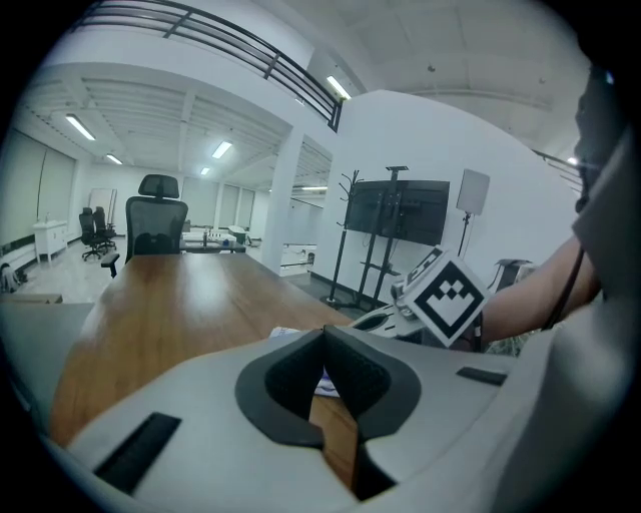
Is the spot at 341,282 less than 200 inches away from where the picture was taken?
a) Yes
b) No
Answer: a
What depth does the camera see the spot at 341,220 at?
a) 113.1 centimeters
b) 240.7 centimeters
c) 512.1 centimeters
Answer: b
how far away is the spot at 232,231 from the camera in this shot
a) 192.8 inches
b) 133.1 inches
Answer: a
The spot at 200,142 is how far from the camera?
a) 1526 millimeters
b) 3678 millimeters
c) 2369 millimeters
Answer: c
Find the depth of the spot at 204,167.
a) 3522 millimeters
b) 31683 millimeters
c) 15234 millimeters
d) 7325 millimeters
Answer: a
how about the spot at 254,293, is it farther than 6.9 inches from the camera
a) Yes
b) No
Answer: a
